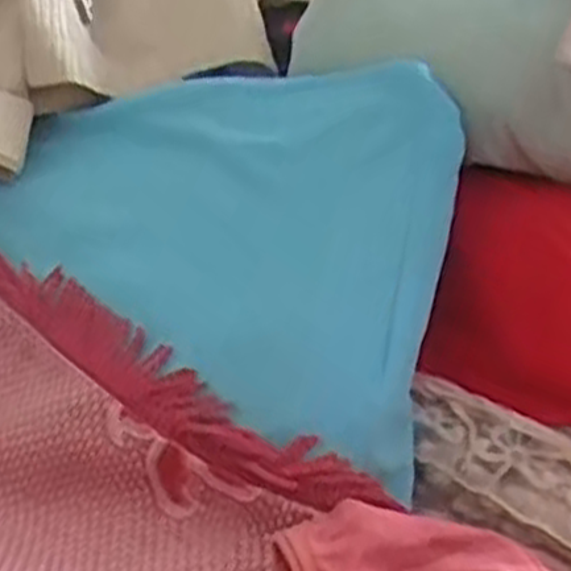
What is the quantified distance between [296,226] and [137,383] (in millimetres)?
133

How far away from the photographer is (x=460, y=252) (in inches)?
24.10

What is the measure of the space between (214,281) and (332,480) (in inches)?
6.79

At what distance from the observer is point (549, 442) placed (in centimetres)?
55.5

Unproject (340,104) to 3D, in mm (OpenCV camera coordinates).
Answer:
(33, -107, 605)

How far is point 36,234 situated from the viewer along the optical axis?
0.699 metres

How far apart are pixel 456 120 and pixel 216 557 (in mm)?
275

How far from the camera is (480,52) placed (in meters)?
0.727

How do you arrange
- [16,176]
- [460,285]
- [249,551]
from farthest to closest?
[16,176] > [460,285] > [249,551]

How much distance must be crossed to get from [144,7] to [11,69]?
10.5cm

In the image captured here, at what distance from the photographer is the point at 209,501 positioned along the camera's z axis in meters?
0.568

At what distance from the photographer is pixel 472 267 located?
1.995 feet

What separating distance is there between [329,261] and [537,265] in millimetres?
120

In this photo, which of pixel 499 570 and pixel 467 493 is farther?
pixel 467 493

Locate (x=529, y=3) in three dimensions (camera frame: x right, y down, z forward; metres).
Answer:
(0.152, -0.176, 0.639)

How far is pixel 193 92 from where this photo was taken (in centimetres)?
65.7

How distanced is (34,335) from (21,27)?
222 mm

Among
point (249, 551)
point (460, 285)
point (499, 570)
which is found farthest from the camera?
point (460, 285)

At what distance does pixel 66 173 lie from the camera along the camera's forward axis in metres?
0.678

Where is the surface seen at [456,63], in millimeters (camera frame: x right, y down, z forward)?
(127, -164, 759)

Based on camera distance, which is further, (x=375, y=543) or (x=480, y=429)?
(x=480, y=429)

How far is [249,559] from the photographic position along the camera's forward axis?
547 millimetres

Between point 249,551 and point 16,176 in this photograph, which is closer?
point 249,551
